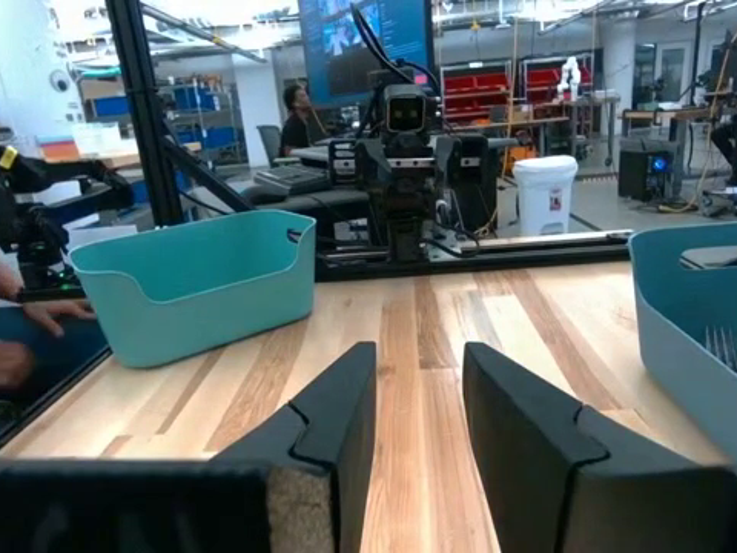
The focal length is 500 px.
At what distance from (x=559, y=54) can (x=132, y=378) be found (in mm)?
5099

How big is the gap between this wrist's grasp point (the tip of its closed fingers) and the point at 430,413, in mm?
317

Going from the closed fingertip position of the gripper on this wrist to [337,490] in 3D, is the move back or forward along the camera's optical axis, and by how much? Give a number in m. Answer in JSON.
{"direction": "back", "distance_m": 0.047}

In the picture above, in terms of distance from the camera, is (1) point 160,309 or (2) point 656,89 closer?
(1) point 160,309

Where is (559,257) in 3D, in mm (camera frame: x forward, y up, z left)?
(734, 28, -283)

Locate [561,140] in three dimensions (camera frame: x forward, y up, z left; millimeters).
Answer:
(4706, 1289, -1830)

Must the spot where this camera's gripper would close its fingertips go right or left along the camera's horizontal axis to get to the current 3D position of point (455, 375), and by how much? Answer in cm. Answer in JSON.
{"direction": "right", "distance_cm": 7.0}

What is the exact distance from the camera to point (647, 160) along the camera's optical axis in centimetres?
399.2

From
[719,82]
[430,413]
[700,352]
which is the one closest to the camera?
[700,352]

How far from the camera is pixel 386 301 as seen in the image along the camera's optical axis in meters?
0.657

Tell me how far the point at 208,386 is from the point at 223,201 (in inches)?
16.18

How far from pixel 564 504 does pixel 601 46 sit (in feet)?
17.973

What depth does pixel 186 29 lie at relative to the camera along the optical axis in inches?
169.28

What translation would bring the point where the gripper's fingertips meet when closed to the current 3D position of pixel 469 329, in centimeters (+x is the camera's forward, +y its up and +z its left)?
(44.1, -4.0, -9.9)

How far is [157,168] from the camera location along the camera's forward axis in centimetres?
72.8

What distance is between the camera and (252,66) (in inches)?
177.50

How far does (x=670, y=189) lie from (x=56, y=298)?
4.375 meters

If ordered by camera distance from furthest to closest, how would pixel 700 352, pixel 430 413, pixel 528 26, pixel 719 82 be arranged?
1. pixel 528 26
2. pixel 719 82
3. pixel 430 413
4. pixel 700 352

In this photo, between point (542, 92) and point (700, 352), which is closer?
point (700, 352)

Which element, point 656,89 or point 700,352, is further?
point 656,89

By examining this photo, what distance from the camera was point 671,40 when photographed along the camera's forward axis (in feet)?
14.662

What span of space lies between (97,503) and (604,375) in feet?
1.517

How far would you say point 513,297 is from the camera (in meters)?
0.623

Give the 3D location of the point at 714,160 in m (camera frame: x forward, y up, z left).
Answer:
(3.995, 0.943, -2.818)

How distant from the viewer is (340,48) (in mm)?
1412

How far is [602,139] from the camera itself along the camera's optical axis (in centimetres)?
475.6

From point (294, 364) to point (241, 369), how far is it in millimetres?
55
